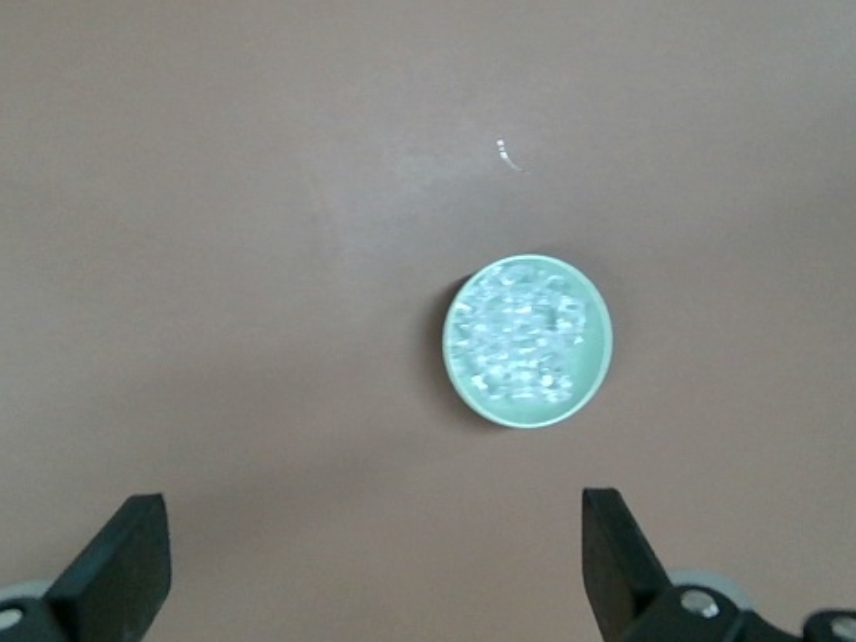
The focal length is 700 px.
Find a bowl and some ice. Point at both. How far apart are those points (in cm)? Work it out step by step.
Bowl: pixel (590, 363), depth ≈ 56.5 cm
Ice: pixel (523, 338), depth ≈ 56.8 cm
Offset in the image plane ≈ 5.7 cm
Depth offset = 56.8 − 56.5 = 0.3 cm
Straight-line distance = √(offset in the image plane² + depth offset²) = √(5.7² + 0.3²) = 5.7 cm
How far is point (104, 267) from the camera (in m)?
0.549
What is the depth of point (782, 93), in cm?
64.9
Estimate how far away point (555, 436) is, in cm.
60.2
